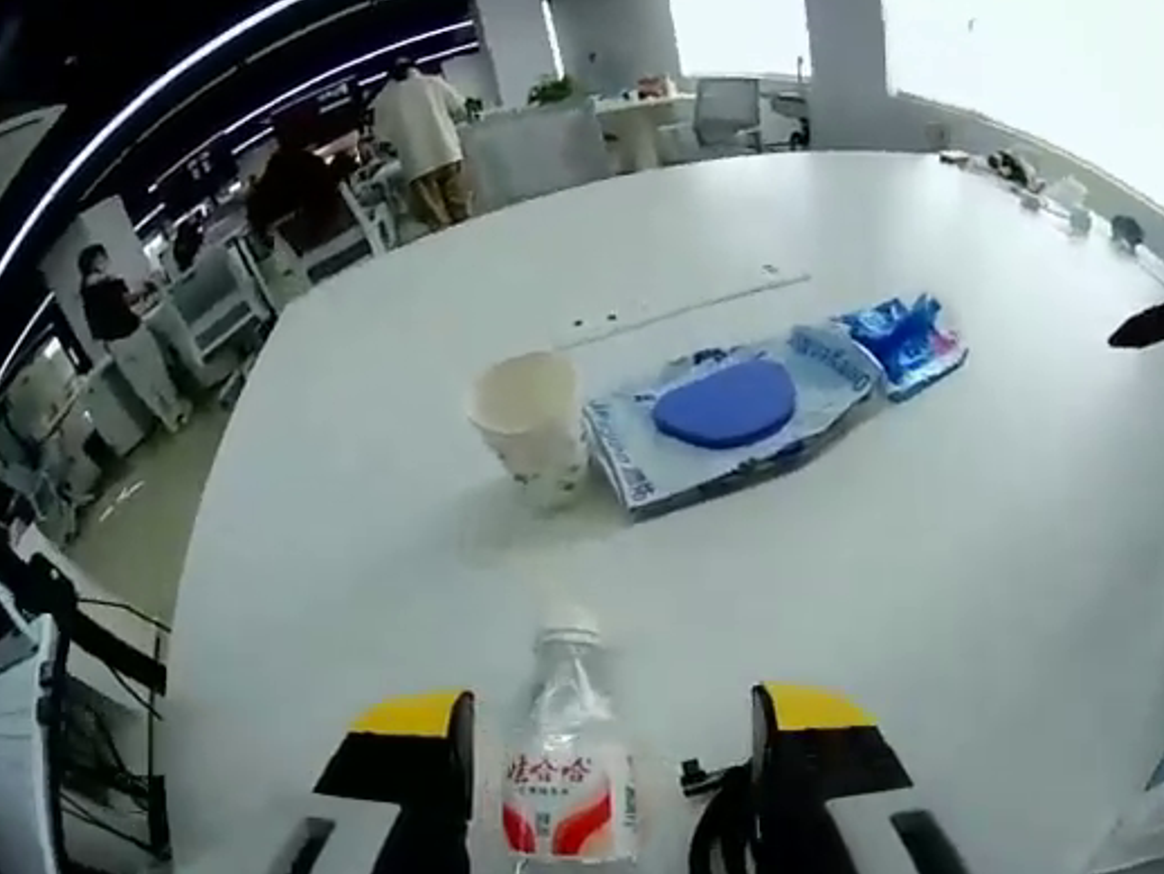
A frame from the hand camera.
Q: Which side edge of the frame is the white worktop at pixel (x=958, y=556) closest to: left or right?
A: right
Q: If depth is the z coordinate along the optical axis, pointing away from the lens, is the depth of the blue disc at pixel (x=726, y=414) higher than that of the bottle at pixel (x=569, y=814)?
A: yes
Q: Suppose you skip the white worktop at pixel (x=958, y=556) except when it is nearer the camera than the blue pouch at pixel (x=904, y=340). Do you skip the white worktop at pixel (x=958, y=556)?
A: no
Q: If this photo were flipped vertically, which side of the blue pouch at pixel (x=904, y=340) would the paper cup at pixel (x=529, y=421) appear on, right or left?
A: left
